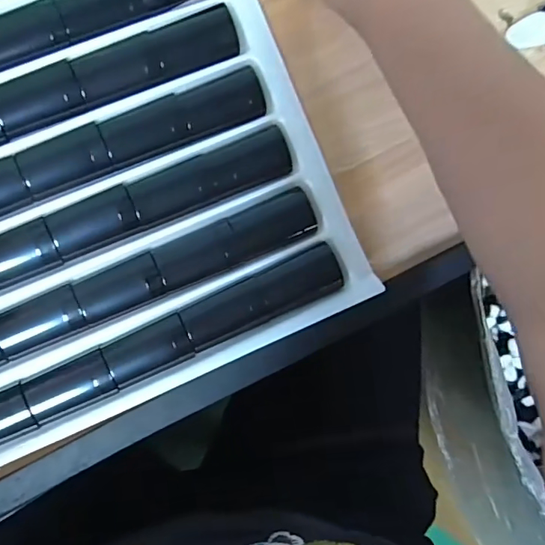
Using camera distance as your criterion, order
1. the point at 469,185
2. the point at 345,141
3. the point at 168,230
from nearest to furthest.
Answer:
the point at 469,185 → the point at 168,230 → the point at 345,141

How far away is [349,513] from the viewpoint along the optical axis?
456mm

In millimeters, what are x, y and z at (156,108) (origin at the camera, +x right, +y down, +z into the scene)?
(-83, -108, 351)

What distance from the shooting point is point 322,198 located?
37.1 centimetres

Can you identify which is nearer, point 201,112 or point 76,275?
point 76,275

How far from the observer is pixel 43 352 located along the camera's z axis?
1.012 feet

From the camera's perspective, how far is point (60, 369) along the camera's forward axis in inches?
12.16

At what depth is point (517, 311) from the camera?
28.4 centimetres

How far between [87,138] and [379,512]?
39.6 centimetres

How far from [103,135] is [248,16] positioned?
0.435 feet

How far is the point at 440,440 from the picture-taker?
0.622 meters

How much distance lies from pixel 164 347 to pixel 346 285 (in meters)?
0.135

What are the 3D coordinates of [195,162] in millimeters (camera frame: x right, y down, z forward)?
(-56, -72, 351)

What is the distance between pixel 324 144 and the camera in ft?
1.348

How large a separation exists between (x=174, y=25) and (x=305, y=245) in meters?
0.175

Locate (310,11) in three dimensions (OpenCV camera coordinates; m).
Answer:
(0.022, -0.184, 0.404)

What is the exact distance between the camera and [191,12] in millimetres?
368

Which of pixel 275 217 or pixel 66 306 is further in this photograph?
pixel 275 217

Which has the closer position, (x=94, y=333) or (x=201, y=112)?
(x=94, y=333)

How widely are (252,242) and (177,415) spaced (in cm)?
13.1

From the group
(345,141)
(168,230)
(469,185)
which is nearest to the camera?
(469,185)

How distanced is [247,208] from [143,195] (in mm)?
72

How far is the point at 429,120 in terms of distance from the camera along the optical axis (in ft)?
1.049
